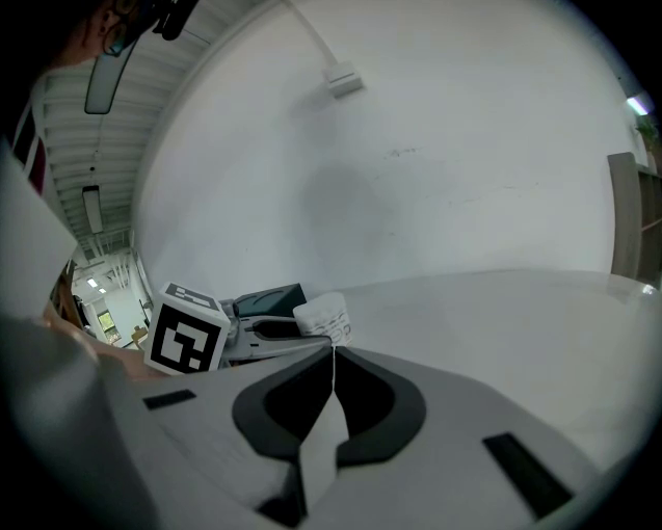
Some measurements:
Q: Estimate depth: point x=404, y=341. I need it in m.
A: About 0.202 metres.
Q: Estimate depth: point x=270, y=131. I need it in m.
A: About 0.386 metres.
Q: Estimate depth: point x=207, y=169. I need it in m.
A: About 0.510 metres.
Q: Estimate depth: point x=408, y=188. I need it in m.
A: About 0.325 metres.
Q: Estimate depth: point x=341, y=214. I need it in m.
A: About 0.397 metres.
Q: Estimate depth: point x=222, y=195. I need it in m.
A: About 0.515 metres.
